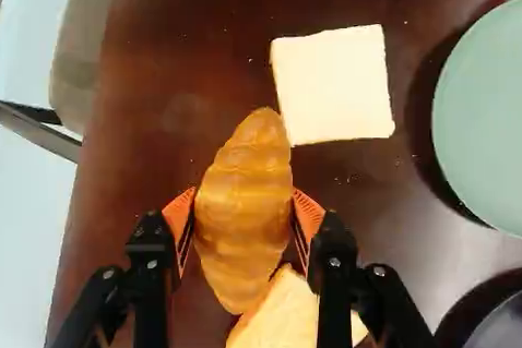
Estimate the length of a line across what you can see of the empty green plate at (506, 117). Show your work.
True span ~ 23.6 cm
Edges: (506, 2), (506, 232)
Apparent span = 232 - 2 = 230 px
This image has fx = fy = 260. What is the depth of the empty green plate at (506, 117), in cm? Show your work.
Depth = focal length * true span / apparent span = 260 * 23.6 / 230 = 26.7 cm
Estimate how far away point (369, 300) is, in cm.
11.2
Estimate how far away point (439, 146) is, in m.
0.27
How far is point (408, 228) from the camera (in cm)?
28.3
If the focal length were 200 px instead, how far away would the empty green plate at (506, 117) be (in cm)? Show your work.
Depth = focal length * true span / apparent span = 200 * 23.6 / 230 = 20.5 cm
